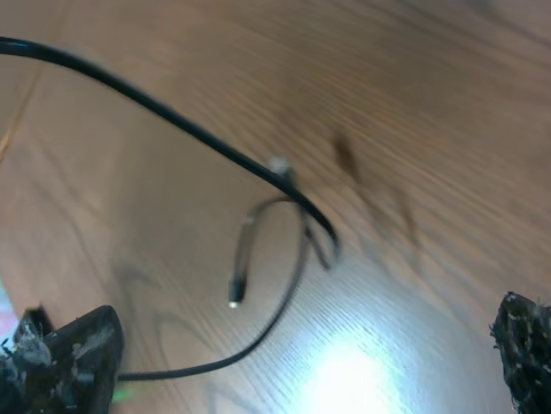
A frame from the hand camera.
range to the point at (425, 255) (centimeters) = 29.7
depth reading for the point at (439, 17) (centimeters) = 31.7
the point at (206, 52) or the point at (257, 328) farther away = point at (206, 52)
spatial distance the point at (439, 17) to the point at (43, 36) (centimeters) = 76.2
